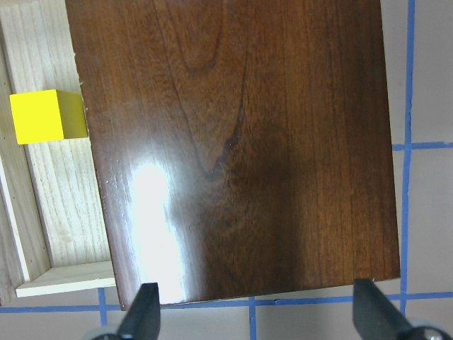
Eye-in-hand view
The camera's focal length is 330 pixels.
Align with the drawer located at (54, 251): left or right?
Left for the drawer located at (54, 251).
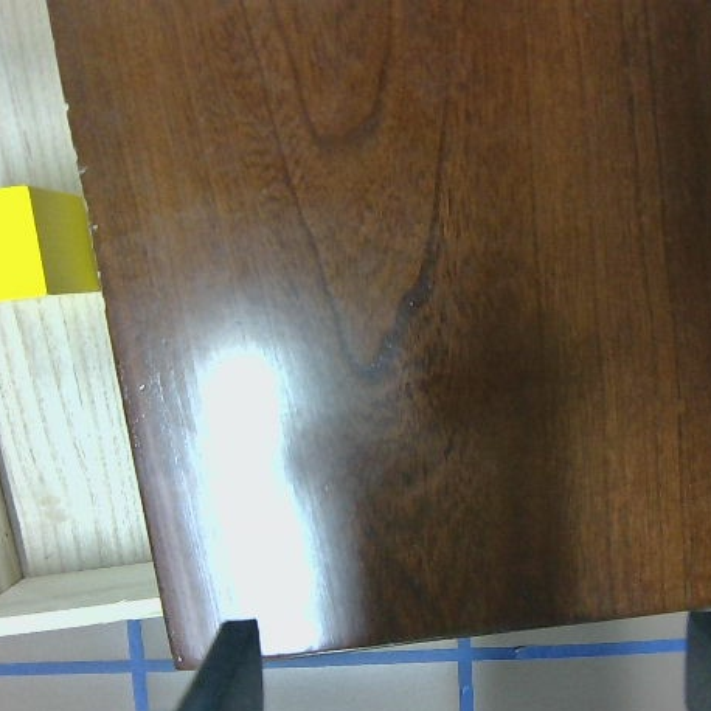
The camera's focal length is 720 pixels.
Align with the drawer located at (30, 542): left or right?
Left for the drawer located at (30, 542).
